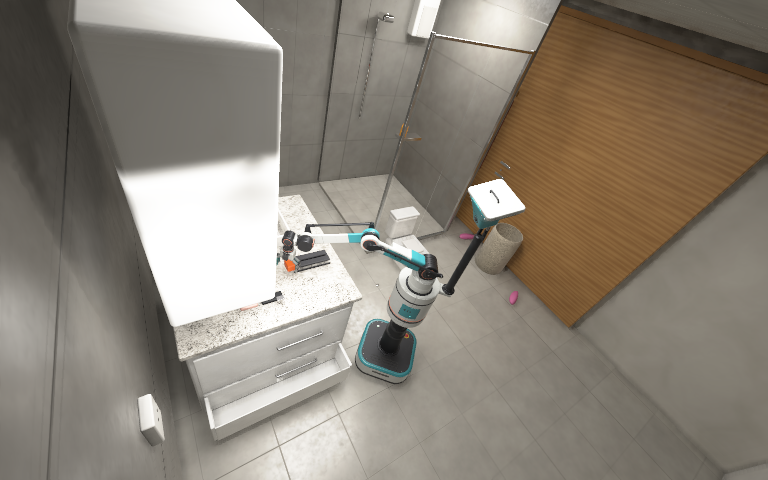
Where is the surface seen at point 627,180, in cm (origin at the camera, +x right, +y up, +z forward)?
(216.8, 53.0, 288.0)

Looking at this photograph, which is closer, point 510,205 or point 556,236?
point 510,205

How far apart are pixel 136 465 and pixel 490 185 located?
1864 millimetres

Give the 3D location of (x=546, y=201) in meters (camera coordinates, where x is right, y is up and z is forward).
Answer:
(1.777, 0.421, 3.539)

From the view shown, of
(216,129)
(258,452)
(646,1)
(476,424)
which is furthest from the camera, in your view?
(476,424)

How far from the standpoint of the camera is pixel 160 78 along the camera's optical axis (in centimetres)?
75.3

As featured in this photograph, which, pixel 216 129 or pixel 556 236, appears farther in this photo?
pixel 556 236

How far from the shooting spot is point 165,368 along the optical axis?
2358 millimetres

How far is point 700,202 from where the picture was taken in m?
2.513

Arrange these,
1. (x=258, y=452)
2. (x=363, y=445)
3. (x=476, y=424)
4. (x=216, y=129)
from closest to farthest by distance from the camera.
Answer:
(x=216, y=129)
(x=258, y=452)
(x=363, y=445)
(x=476, y=424)

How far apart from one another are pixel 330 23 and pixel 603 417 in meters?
4.551

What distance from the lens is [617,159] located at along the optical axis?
291.2 centimetres

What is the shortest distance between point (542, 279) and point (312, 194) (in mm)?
3036

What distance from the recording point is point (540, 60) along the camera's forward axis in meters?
3.294

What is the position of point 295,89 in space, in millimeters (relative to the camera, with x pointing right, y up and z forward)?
(-955, 1624, 3492)

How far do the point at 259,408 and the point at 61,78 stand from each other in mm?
1951

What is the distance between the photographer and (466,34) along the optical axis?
3.458m

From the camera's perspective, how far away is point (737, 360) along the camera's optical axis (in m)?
2.607

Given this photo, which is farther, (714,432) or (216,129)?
(714,432)

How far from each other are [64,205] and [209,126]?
55.7 centimetres

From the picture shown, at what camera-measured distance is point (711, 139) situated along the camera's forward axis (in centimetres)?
239.4

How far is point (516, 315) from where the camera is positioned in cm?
359.9

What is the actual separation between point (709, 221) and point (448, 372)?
243.8cm
